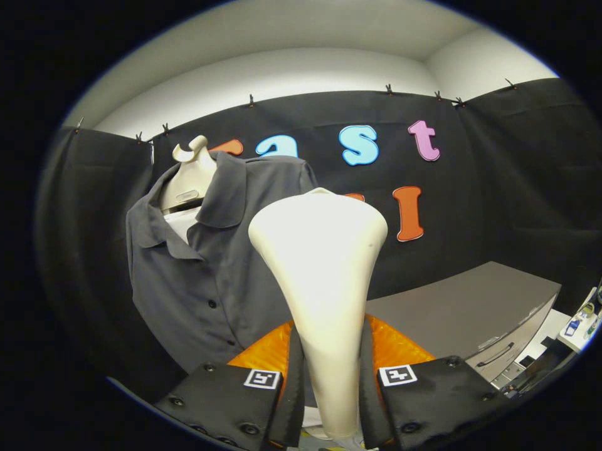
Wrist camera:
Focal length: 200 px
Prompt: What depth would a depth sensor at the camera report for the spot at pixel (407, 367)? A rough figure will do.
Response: 2 inches

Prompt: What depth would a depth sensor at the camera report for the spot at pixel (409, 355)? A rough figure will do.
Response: 3 inches

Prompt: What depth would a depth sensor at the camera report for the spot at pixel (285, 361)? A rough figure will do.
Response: 3 inches

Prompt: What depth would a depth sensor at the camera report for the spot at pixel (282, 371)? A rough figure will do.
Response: 3 inches

